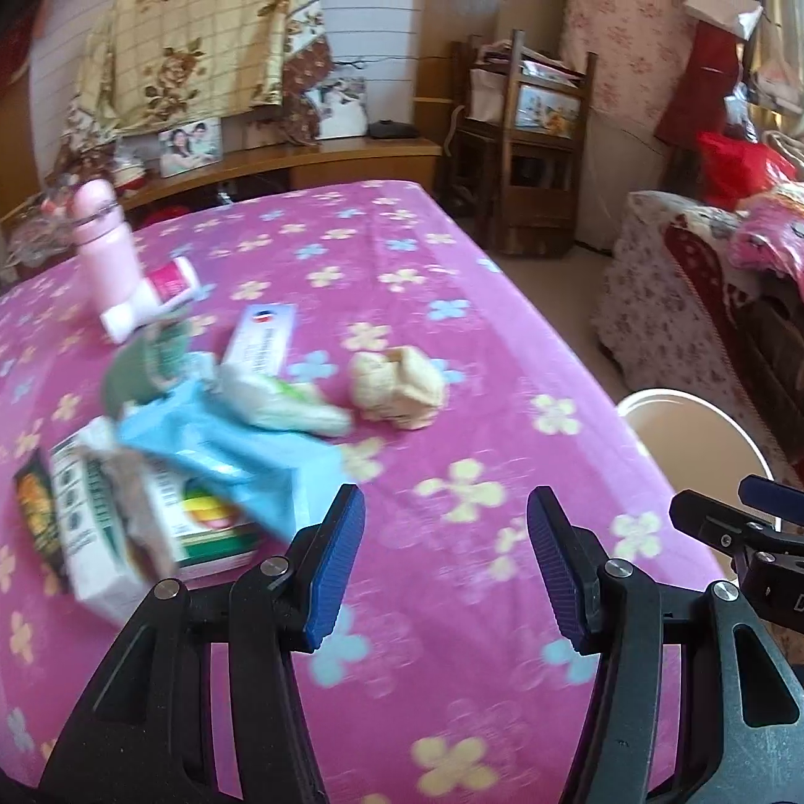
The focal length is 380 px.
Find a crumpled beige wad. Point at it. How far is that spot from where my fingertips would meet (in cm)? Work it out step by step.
Where the fingertips would meet: pixel (445, 503), depth ≈ 13.1 cm
Crumpled beige wad: pixel (398, 387), depth ≈ 22.9 cm
Forward = object depth − fingertip depth = 22.9 − 13.1 = 9.8 cm
Right of the fingertips ≈ -2.8 cm
Down from the fingertips ≈ -4.5 cm
Distance = √(forward² + right² + down²) = √(9.8² + (-2.8)² + (-4.5)²) = 11.1 cm
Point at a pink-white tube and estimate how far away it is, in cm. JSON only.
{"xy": [154, 297], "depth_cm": 28.5}
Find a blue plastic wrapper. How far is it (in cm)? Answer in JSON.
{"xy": [228, 458], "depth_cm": 15.9}
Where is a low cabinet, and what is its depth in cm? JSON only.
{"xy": [327, 155], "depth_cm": 106.6}
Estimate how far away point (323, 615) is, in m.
0.071
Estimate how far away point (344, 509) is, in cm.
10.4
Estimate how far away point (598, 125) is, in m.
1.147
